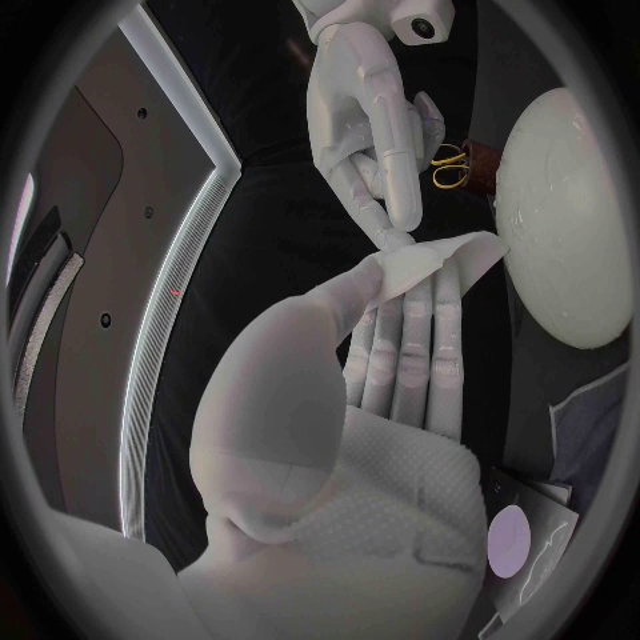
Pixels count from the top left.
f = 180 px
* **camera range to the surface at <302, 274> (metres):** 0.784
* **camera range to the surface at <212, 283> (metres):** 1.017
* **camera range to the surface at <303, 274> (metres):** 0.782
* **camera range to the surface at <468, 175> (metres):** 0.227
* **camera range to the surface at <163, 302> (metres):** 1.029
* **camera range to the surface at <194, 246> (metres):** 1.143
